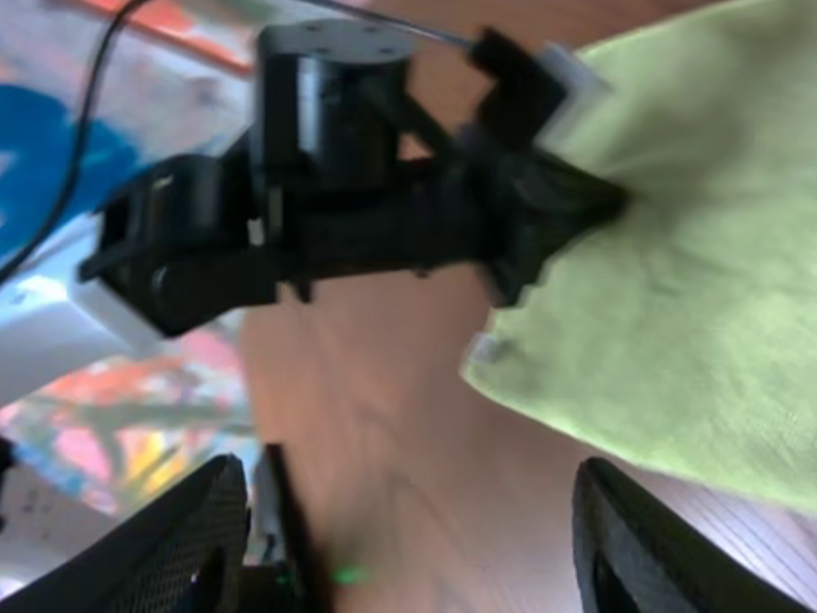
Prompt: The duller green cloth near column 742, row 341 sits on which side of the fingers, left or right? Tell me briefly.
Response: Pretty sure it's right.

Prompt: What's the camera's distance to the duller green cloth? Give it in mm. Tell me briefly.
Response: Roughly 285 millimeters from the viewpoint.

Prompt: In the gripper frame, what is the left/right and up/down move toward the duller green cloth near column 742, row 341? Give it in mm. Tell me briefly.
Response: You'd move 165 millimeters right and 71 millimeters down.

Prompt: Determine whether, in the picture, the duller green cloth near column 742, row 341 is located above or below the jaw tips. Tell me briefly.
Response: The duller green cloth near column 742, row 341 appears above the jaw tips in the picture.

